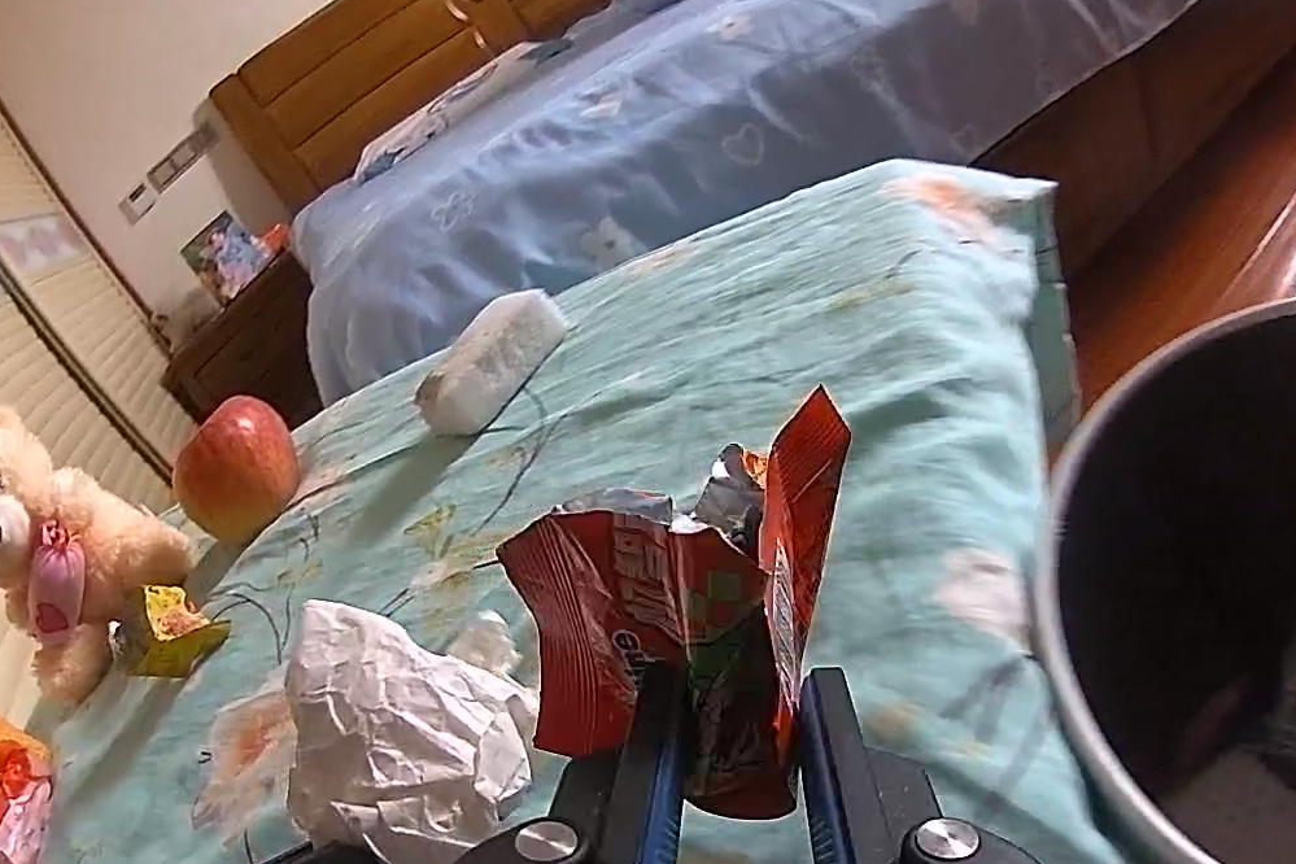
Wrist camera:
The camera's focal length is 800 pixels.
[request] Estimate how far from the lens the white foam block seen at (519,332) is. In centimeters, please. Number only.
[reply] 38.6
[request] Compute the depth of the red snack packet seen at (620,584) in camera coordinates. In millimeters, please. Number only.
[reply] 120
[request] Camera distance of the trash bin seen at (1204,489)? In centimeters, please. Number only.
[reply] 23.3
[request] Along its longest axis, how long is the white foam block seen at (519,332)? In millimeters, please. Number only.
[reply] 89
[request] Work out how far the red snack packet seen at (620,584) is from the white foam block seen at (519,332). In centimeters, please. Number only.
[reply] 29.5
